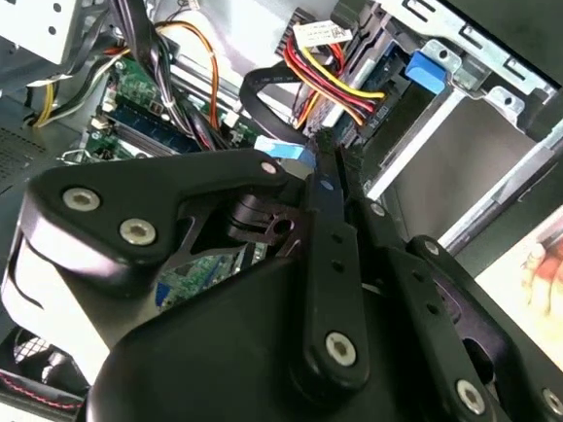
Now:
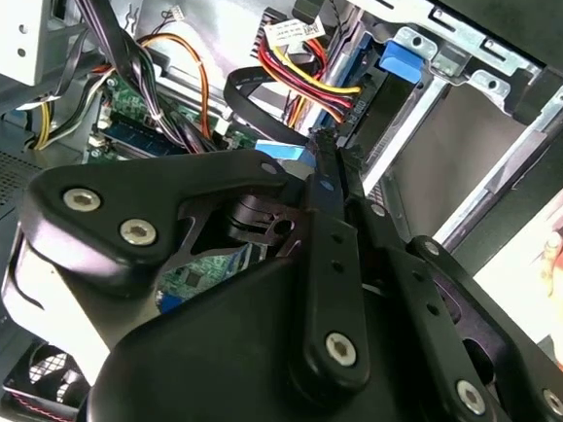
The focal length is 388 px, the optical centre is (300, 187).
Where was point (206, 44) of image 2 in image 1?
[218, 35]
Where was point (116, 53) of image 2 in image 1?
[137, 39]
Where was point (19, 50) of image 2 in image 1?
[50, 27]
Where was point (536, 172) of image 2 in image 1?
[541, 186]
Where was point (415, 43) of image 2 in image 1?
[441, 56]
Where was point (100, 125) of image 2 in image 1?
[105, 108]
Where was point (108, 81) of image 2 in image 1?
[116, 63]
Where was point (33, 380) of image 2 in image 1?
[17, 360]
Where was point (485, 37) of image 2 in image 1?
[509, 56]
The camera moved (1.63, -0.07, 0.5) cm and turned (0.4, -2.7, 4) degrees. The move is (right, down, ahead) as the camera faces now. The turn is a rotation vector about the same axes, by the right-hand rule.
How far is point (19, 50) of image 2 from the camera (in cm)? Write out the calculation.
Match in image 1: (50, 27)
Lens distortion: small
Corrected for the turn = (50, 27) rotated by (-0.4, 2.7, -4) degrees = (66, 51)
Disparity in x = 66 - 19 = 47 px
Pixels from centre = 66 - 300 = -234 px
Depth = (focal length × move right - pixels from centre × move ahead) / disparity = (388 × 1.63 - (-234) × 0.5) / 47 = (632.44 - (-117)) / 47 = 749.44 / 47 = 15.9 cm
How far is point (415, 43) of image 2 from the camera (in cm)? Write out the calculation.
Match in image 1: (441, 56)
Lens distortion: small
Corrected for the turn = (441, 56) rotated by (-0.4, 2.7, -4) degrees = (452, 46)
Disparity in x = 452 - 415 = 37 px
Pixels from centre = 452 - 300 = 152 px
Depth = (focal length × move right - pixels from centre × move ahead) / disparity = (388 × 1.63 - 152 × 0.5) / 37 = (632.44 - 76) / 37 = 556.44 / 37 = 15.0 cm
